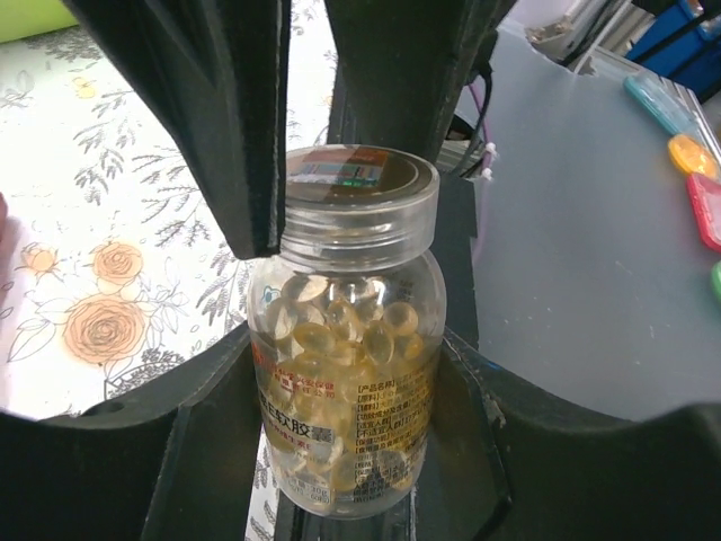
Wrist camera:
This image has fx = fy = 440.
> Which is at less depth: the surface at (188, 192) or the surface at (546, 97)?
surface at (188, 192)
> What's the straight distance from the surface at (666, 355) over to the surface at (610, 207)? Use cm. Just the number.
16.4
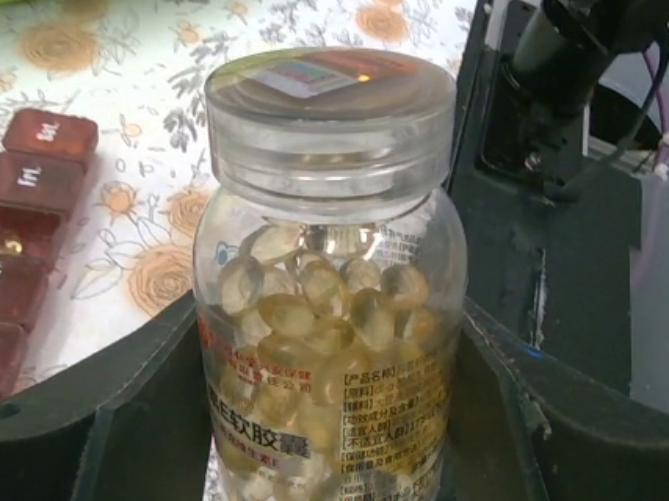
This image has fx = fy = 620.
> Which is at less depth: the surface at (75, 266) or the surface at (541, 54)?
surface at (75, 266)
> What's the straight distance from the surface at (564, 215) over to the surface at (279, 173)? Use cm. Just the number.
33.2
